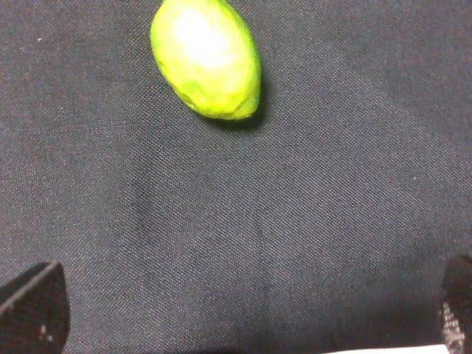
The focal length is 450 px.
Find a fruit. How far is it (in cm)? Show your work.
Location: (207, 58)
Opposite edges: (155, 60), (259, 60)
Apparent size = 259 - 155 = 104 px
Physical size ≈ 6.5 cm
Depth = focal length · physical size / apparent size = 450 · 6.5 / 104 = 28.1 cm
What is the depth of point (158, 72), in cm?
32.1
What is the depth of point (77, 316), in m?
0.310
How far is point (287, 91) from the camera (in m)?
0.332
